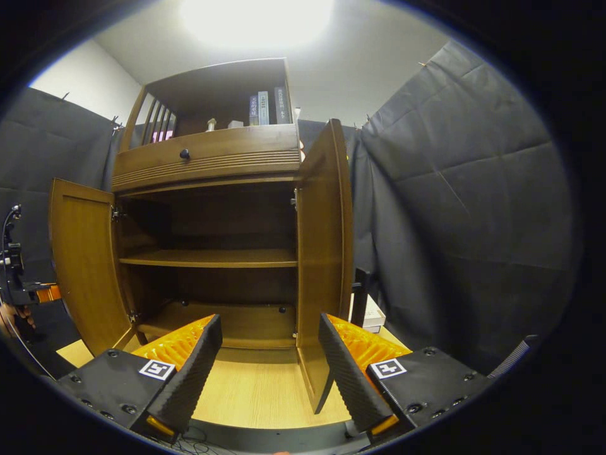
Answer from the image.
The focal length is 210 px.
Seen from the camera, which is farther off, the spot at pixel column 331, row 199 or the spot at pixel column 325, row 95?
the spot at pixel column 325, row 95

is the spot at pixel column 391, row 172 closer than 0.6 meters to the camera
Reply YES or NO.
NO

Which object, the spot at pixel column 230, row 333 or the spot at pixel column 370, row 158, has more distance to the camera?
the spot at pixel column 370, row 158

